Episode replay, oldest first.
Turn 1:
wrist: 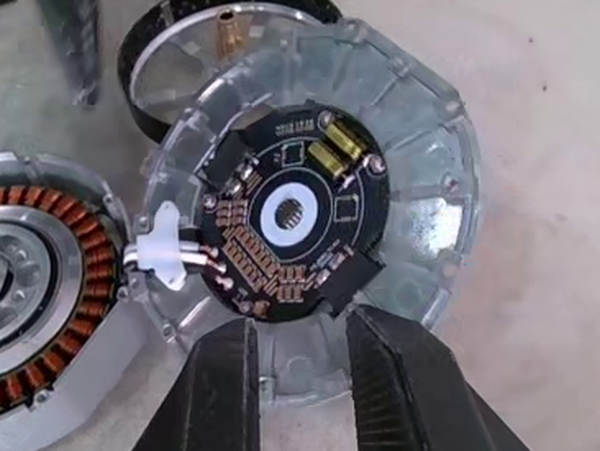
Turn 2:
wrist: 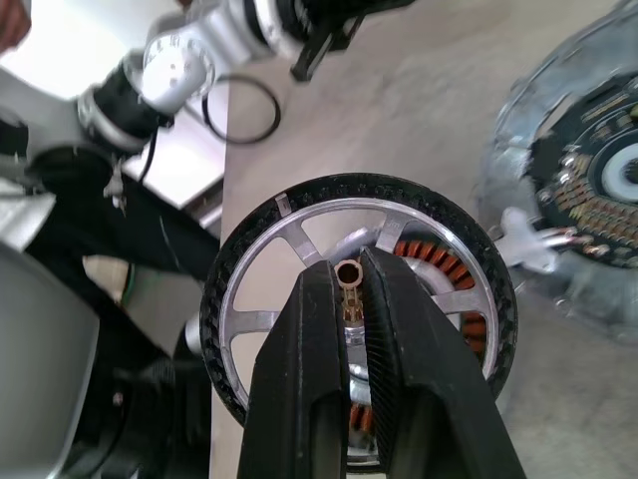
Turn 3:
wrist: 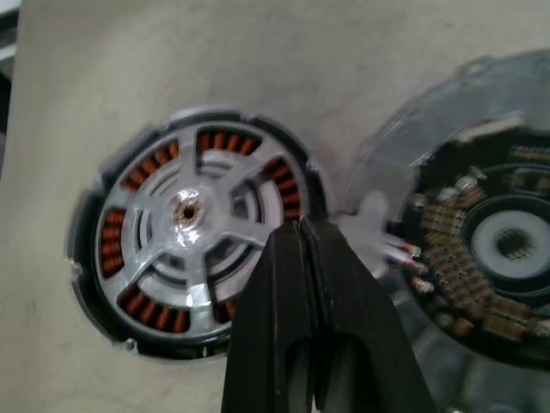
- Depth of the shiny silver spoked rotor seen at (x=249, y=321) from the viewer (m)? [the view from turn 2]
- 0.109 m
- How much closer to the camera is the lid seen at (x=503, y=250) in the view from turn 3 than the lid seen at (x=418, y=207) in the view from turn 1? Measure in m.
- 0.036 m
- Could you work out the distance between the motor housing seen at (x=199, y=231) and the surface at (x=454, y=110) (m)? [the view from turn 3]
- 0.093 m
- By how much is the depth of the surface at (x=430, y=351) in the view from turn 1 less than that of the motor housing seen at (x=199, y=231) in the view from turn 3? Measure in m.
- 0.042 m
